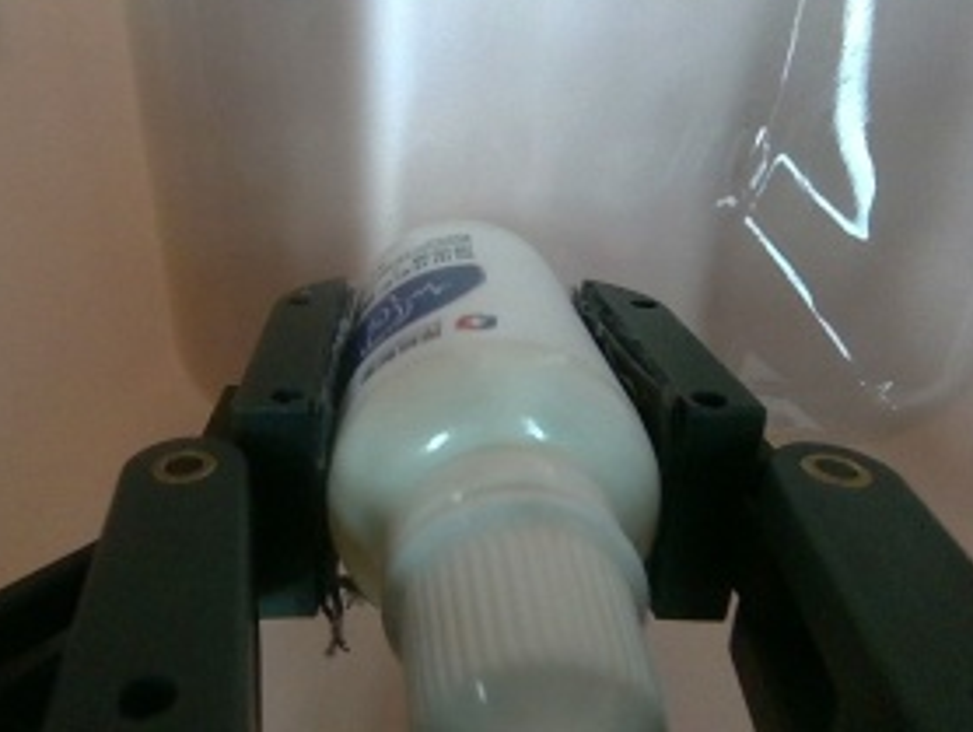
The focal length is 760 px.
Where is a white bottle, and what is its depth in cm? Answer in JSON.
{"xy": [495, 464], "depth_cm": 6.7}
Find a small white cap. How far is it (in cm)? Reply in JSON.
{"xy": [516, 600], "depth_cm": 5.7}
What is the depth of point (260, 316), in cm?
13.9
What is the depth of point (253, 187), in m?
0.128
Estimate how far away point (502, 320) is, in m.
0.079
